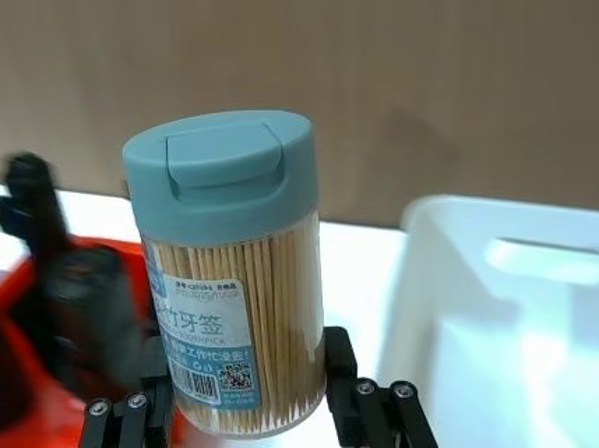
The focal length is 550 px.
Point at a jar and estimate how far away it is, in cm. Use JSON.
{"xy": [231, 279], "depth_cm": 12.5}
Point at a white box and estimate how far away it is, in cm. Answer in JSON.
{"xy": [546, 320], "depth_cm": 41.3}
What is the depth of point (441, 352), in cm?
42.6
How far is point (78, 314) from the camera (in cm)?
27.7
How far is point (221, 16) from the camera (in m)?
0.507
